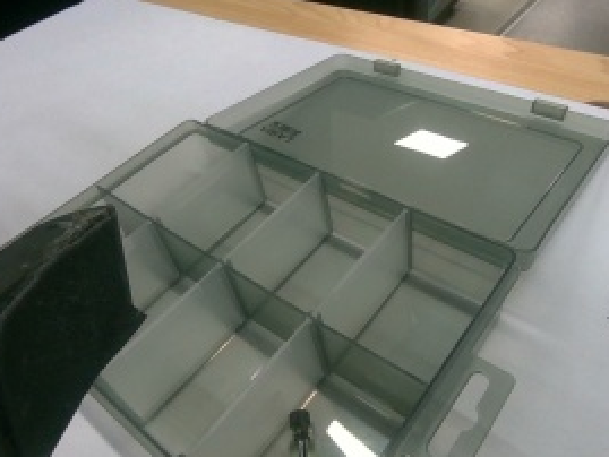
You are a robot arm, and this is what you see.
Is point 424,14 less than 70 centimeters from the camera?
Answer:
No.
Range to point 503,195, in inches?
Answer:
10.1 inches.
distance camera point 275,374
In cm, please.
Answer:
17.1 centimeters.
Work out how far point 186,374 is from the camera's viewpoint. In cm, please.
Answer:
21.3 centimeters.
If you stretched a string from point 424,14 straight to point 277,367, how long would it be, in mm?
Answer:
1629 millimeters.
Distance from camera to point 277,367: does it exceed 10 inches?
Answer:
No.
